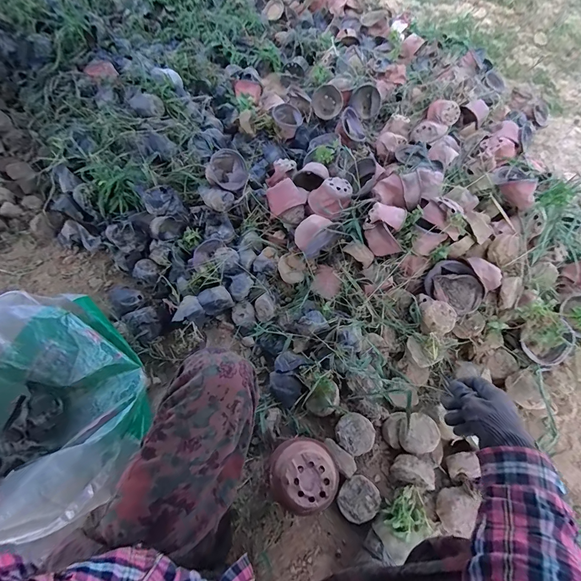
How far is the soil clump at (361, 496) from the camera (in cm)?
62.3
